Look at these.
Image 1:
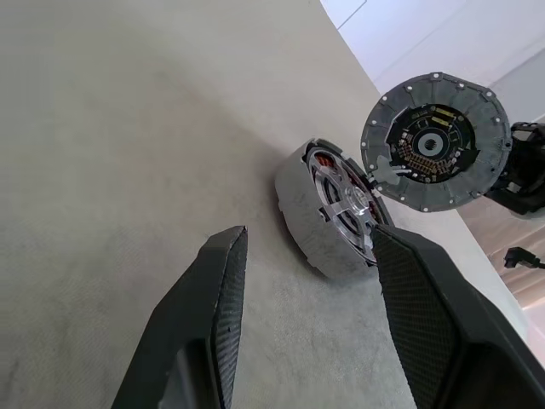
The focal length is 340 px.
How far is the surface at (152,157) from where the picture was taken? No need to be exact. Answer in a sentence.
From where the picture was taken, the surface at (152,157) is about 156 mm away.
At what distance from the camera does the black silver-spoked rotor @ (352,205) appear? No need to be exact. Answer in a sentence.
The black silver-spoked rotor @ (352,205) is at a depth of 216 mm.
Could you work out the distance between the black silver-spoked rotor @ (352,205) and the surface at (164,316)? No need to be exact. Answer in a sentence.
The black silver-spoked rotor @ (352,205) and the surface at (164,316) are 167 mm apart.
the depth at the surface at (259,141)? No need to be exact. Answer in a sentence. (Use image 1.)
Seen from the camera, the surface at (259,141) lies at a depth of 235 mm.
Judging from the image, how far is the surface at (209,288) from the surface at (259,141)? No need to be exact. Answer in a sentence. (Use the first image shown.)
From the surface at (209,288) to the surface at (259,141) it is 177 mm.
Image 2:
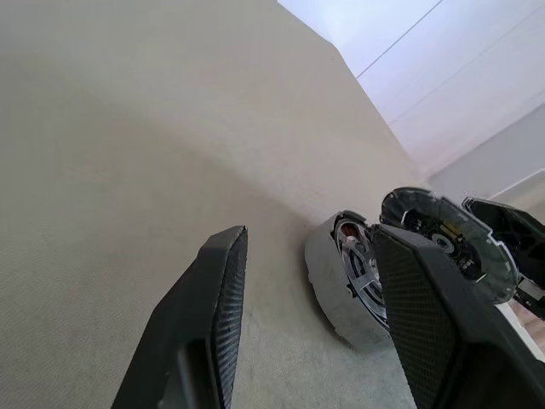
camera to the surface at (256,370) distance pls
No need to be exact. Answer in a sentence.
The z-distance from the camera to the surface at (256,370) is 142 mm.
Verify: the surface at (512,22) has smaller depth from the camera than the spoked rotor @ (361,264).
no
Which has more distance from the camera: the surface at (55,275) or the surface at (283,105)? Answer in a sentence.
Ranking the surface at (283,105) and the surface at (55,275) by depth, the farther comes out as the surface at (283,105).
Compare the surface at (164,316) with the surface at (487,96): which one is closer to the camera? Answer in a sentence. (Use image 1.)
Comparing the surface at (164,316) and the surface at (487,96), the smaller distance from the camera belongs to the surface at (164,316).
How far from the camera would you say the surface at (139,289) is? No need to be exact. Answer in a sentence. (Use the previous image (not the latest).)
The camera sees the surface at (139,289) at a depth of 118 mm.
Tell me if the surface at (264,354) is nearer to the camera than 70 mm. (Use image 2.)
no
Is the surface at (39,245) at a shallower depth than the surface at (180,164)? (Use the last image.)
yes
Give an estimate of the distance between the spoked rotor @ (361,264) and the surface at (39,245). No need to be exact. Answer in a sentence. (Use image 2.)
The surface at (39,245) lies at a distance from the spoked rotor @ (361,264) of about 156 mm.
